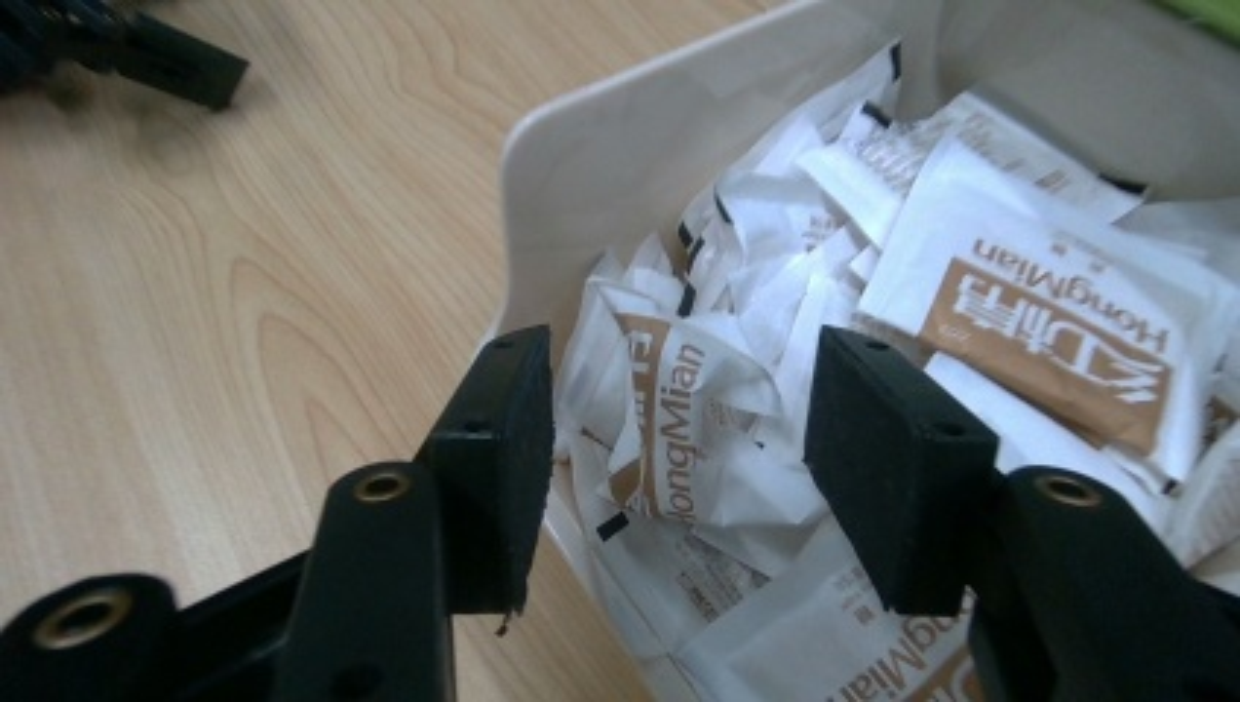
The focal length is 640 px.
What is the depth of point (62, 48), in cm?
21.4
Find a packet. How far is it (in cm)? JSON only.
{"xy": [1086, 317], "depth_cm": 11.8}
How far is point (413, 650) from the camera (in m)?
0.05
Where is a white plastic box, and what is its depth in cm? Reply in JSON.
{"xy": [1101, 68], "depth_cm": 13.9}
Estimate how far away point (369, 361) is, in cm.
20.8
